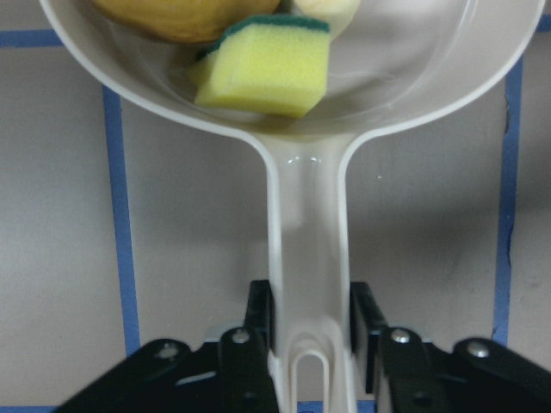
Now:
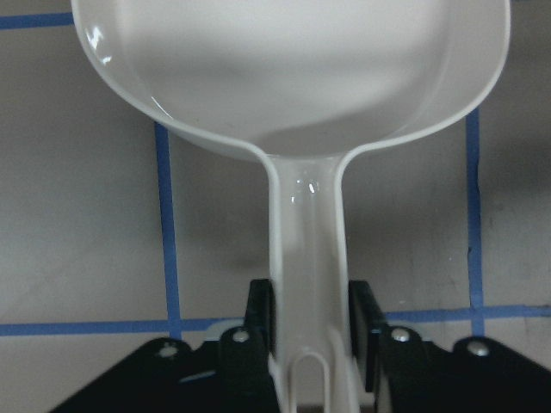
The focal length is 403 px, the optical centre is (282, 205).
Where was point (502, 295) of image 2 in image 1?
hidden
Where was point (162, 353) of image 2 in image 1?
on the gripper
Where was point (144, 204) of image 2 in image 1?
[98, 272]
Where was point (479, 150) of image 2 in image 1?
[514, 215]
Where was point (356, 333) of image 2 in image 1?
on the gripper
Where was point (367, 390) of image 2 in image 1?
on the gripper
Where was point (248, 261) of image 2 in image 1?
hidden
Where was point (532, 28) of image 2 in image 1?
out of view
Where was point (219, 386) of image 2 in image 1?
on the gripper
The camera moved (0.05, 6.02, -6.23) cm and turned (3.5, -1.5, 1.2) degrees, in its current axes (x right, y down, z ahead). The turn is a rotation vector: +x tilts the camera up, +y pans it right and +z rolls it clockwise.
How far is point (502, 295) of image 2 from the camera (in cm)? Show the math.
Match in image 1: hidden, so can't triangulate
Estimated depth: about 31.3 cm
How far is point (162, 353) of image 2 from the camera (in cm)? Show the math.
Match in image 1: it moves with the camera, so can't triangulate
Estimated depth: about 10.2 cm
